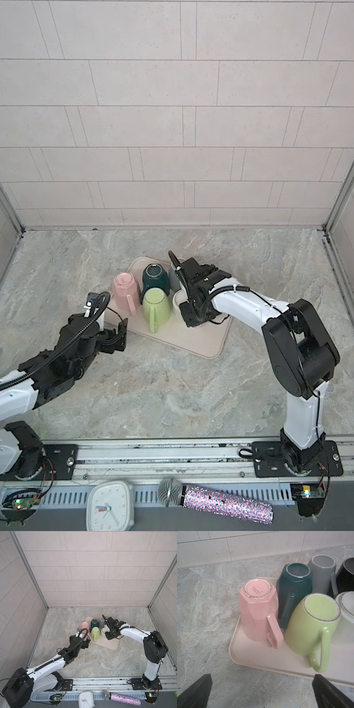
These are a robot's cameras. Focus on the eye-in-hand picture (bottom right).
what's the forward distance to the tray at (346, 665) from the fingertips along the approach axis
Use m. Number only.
0.091

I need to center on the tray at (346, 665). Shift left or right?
right

